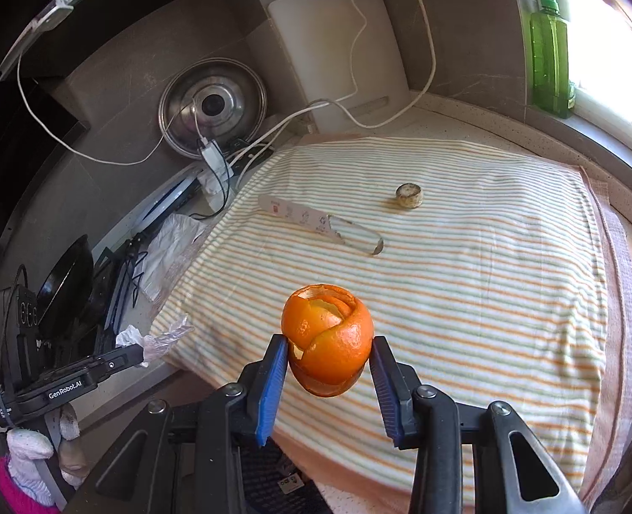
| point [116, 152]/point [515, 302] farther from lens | Point [116, 152]. |
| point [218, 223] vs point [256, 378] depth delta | 34.7 cm. |
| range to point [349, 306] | 11.7 cm. |
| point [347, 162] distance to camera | 41.9 cm. |
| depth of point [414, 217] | 30.0 cm. |
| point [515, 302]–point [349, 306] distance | 17.7 cm. |
